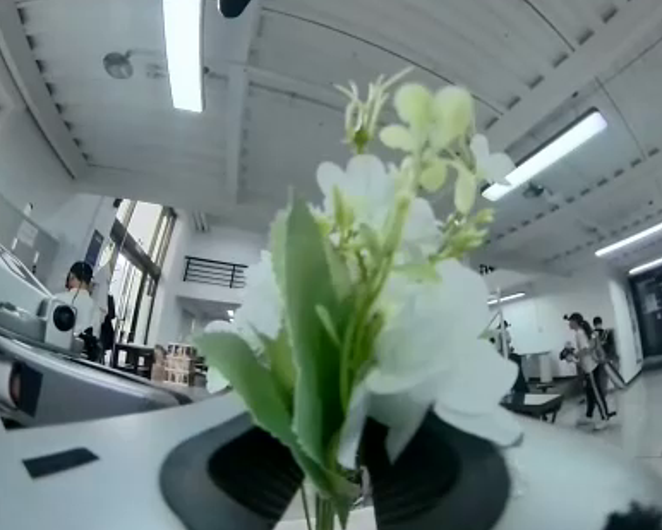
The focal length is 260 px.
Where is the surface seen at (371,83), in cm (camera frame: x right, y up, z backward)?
(27.8, 129.1, -158.2)

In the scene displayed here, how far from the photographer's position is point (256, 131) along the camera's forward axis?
2.058m

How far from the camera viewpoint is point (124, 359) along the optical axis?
4014 millimetres

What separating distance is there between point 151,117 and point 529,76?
3.065 metres

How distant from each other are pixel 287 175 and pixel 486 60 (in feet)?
6.790

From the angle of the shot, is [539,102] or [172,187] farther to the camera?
[172,187]

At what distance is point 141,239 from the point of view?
15.995 feet

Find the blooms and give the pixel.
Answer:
[391,273]

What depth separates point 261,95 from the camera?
1705mm

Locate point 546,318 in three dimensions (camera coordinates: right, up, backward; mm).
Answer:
(4844, -1261, -4761)

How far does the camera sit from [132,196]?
8.154 ft

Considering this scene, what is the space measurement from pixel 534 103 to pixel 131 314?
705.0 cm

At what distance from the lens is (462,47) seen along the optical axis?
1231mm

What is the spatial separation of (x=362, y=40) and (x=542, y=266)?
537.3 centimetres

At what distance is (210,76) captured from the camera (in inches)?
60.16

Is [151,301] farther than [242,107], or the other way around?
[151,301]

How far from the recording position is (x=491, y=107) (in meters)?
1.623

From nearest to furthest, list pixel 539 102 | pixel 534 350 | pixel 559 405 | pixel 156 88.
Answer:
1. pixel 539 102
2. pixel 156 88
3. pixel 559 405
4. pixel 534 350
